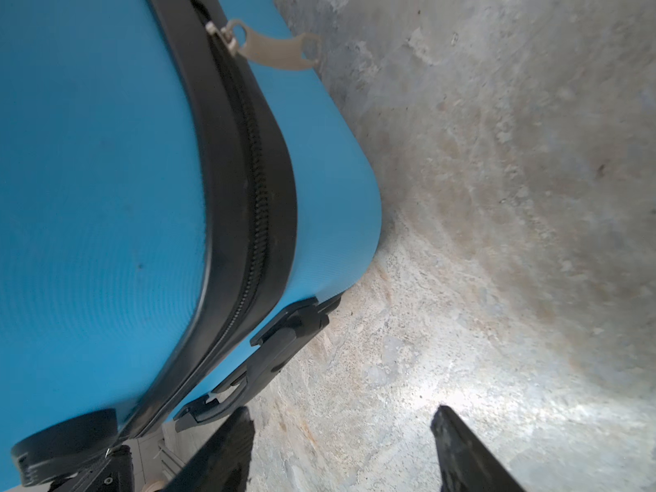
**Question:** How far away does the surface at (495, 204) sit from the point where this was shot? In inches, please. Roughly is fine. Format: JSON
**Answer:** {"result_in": 5}

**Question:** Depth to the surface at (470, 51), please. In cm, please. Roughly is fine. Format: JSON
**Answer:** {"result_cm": 14}

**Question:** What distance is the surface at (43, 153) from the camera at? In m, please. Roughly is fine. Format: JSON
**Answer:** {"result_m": 0.06}

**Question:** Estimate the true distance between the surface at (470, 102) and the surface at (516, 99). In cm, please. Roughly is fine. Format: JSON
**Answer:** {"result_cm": 2}

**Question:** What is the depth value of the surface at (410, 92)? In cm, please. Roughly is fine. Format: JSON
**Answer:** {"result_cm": 16}

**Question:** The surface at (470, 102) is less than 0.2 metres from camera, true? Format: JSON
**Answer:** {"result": true}

